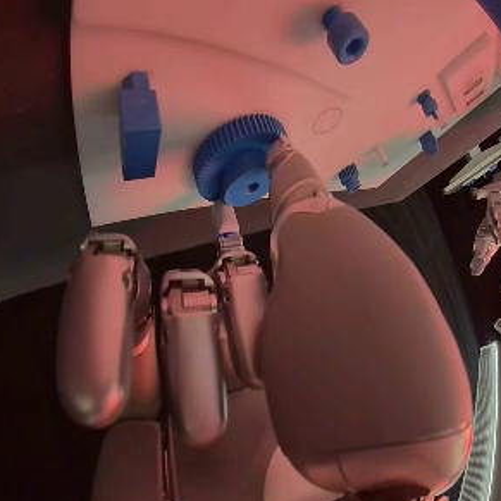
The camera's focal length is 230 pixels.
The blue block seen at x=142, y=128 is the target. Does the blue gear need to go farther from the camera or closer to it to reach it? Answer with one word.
closer

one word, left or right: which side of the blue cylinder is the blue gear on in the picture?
left

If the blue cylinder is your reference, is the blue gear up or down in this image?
down

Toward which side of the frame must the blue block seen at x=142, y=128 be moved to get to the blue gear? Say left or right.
right

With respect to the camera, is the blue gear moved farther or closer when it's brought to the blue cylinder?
closer

